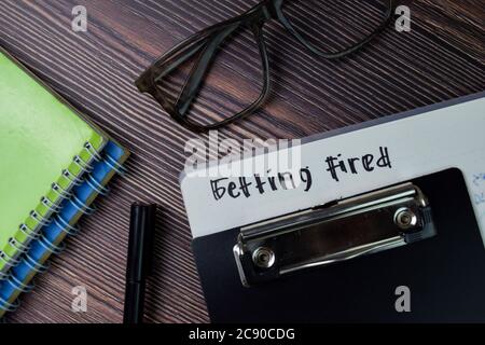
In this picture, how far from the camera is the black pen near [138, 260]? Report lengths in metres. 0.487
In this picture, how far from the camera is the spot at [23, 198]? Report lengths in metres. 0.489
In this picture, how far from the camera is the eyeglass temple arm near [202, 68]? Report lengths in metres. 0.488
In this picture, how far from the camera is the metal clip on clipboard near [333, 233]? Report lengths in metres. 0.460
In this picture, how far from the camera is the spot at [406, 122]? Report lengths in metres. 0.464
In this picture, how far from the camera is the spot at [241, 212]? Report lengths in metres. 0.468
